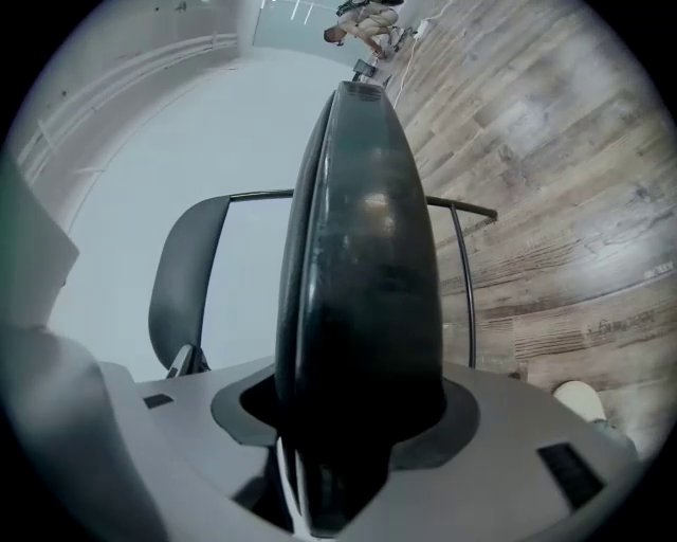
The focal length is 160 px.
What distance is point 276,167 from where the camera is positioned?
0.862 meters

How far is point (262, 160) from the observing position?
2.785 feet

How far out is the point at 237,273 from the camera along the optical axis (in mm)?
727

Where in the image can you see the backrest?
[185,281]

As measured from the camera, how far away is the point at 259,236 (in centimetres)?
77.6
